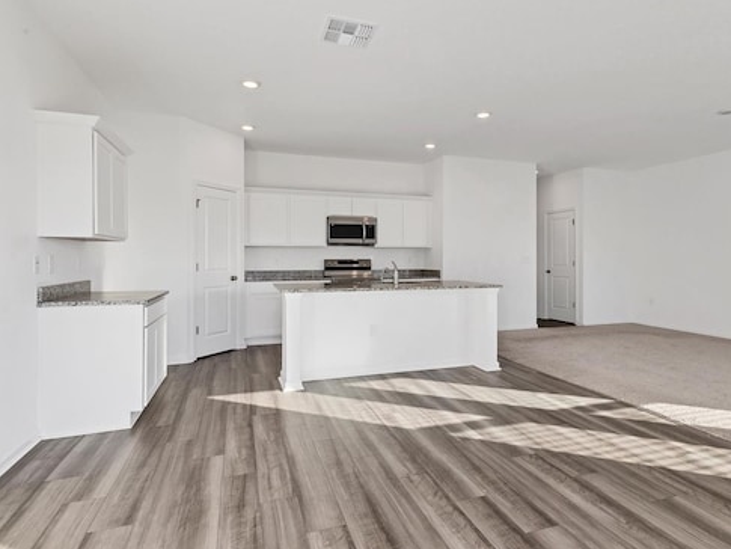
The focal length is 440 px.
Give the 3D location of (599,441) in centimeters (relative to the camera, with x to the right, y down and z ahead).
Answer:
(160, 113, 295)

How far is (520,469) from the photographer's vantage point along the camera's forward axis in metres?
2.57

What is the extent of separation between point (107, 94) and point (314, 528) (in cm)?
453

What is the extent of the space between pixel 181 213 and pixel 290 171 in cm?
208

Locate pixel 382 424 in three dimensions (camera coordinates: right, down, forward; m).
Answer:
(0.13, 1.13, 3.33)

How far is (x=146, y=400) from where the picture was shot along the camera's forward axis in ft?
11.4

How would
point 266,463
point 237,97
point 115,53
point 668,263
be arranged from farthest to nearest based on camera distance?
point 668,263 → point 237,97 → point 115,53 → point 266,463

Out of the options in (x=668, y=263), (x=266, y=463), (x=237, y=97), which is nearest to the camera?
(x=266, y=463)

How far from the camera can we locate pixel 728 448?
9.15 ft

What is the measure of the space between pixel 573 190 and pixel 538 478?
22.2 feet

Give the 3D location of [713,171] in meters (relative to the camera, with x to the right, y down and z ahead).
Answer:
(5.54, -1.64, 6.63)

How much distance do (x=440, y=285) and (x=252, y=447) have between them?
2.65 m

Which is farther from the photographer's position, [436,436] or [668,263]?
[668,263]

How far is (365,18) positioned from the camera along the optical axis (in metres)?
2.94

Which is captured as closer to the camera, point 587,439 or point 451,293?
point 587,439

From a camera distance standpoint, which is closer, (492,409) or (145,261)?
(492,409)

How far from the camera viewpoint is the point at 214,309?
5630mm

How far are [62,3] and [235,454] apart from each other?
3.12 meters

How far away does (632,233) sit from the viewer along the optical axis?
803cm

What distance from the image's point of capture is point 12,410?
9.28ft

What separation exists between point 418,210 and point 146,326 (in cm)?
467

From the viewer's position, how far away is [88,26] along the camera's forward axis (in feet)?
10.3

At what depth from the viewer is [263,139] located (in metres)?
6.02
